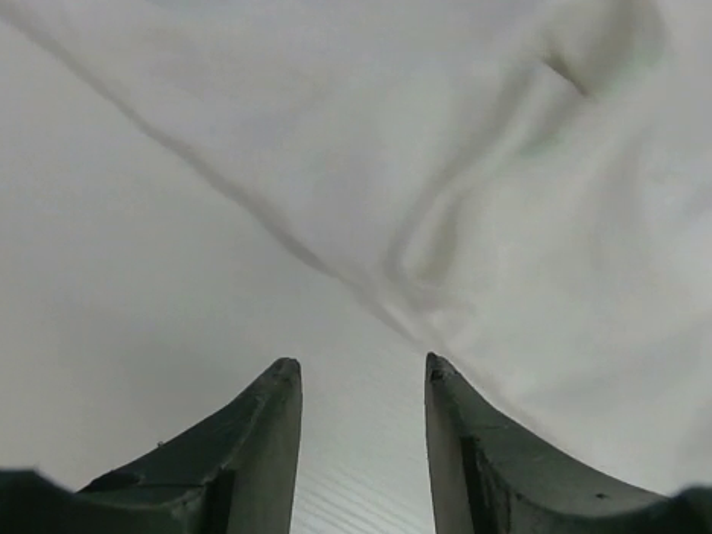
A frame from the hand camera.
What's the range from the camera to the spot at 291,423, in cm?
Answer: 12.5 cm
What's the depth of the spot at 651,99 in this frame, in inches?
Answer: 9.7 in
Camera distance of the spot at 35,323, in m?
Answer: 0.264 m
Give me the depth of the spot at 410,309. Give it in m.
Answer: 0.255 m
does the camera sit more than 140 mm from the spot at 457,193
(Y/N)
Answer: Y
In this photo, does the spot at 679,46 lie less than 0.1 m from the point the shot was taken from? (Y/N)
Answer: N
